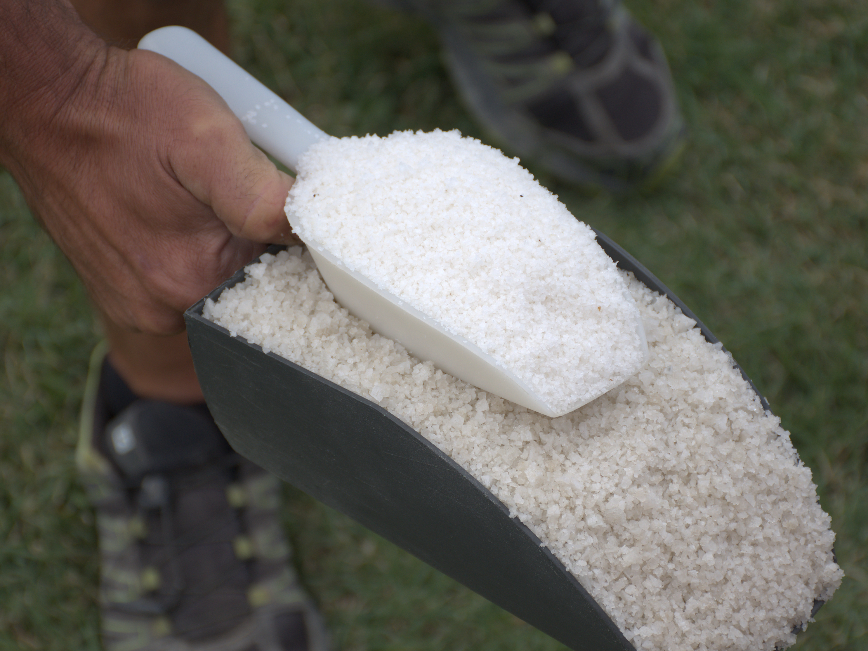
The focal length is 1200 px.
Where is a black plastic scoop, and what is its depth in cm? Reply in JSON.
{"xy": [407, 484], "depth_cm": 44.2}
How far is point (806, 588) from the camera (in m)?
0.452
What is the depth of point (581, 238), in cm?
44.7
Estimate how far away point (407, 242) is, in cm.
43.8
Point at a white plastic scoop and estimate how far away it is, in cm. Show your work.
Pixel: (336, 276)
Edge pixels: (167, 30), (546, 414)
Apparent span = √((546 − 167)² + (414 − 30)²) = 540 px
True span ≈ 20.2 cm
Distance = focal length × true span / apparent span = 1200 × 20.2 / 540 = 44.9 cm
